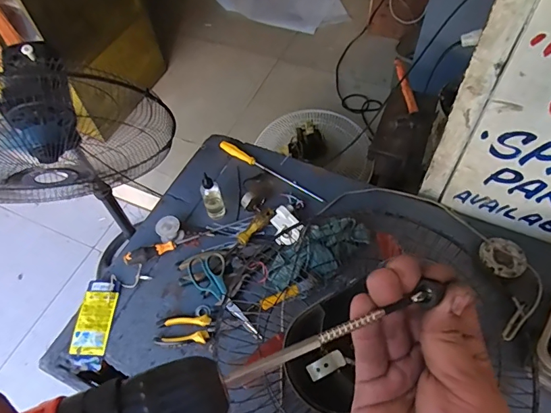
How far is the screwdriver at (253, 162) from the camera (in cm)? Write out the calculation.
Edges: (221, 141), (323, 203)
True span across the line of sight ~ 28.7 cm
Span in pixels = sqrt((323 - 221)**2 + (203 - 141)**2) = 119 px
Focal length ~ 420 px
Depth = focal length * true span / span in pixels = 420 * 28.7 / 119 = 101.3 cm
